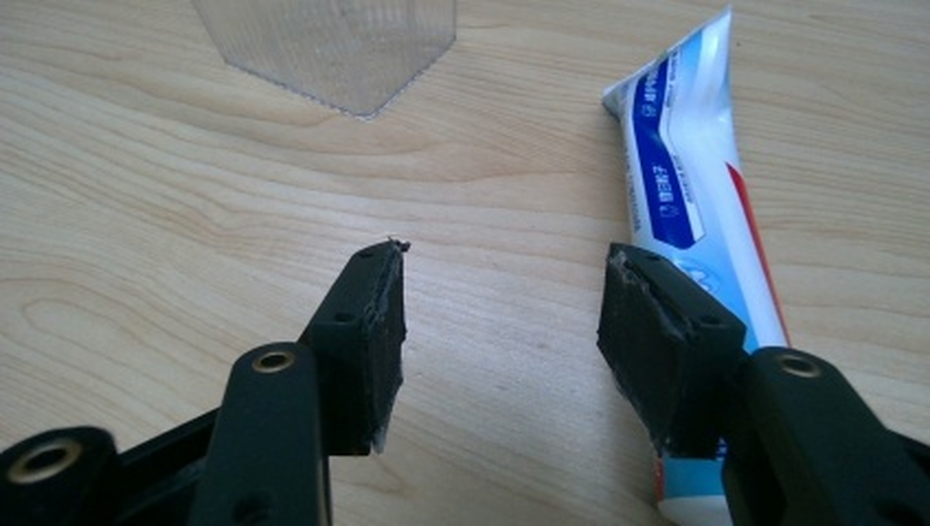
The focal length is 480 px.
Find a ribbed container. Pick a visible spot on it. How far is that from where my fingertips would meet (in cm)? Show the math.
Where the fingertips would meet: at (501, 290), depth ≈ 11.2 cm
Ribbed container: at (343, 49), depth ≈ 18.9 cm
Ahead = object depth - fingertip depth = 18.9 - 11.2 = 7.7 cm
Right of the fingertips ≈ -5.7 cm
Down from the fingertips ≈ -9.1 cm
Total distance = sqrt(ahead^2 + right^2 + down^2) = sqrt(7.7^2 + (-5.7)^2 + (-9.1)^2) = 13.2 cm
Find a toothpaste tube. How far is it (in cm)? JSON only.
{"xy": [692, 222], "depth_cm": 13.8}
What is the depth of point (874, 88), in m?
0.22
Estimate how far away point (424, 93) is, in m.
0.23
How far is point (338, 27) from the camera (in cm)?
18.1
